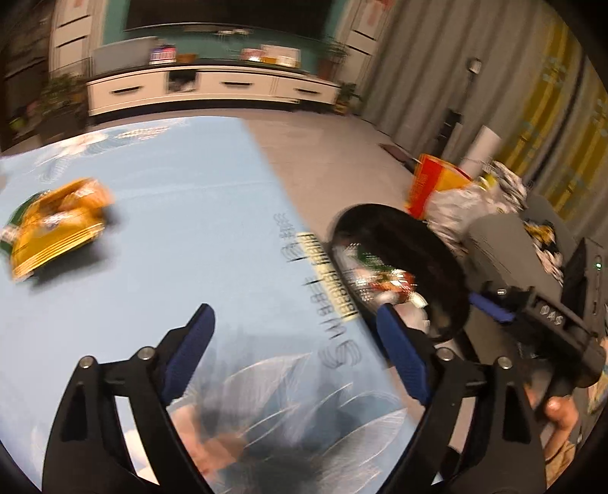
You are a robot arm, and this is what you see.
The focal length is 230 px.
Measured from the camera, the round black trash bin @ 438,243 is 32.9 centimeters away.
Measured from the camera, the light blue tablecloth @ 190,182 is 26.4 centimeters away.
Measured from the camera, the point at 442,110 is 149.8 centimeters away.
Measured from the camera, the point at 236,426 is 12.3 centimeters away.
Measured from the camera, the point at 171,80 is 113.3 centimeters away.
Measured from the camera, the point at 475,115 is 123.7 centimeters away.
